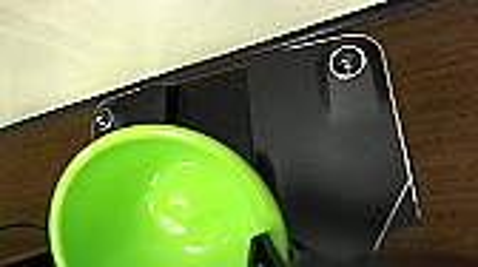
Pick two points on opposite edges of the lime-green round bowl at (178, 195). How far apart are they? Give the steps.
True size ~ 12.4 cm
Endpoints: (55, 195), (268, 195)
Size in the image = 268 - 55 = 213 px
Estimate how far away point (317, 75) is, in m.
0.431
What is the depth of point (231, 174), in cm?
16.0
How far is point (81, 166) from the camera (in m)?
0.151
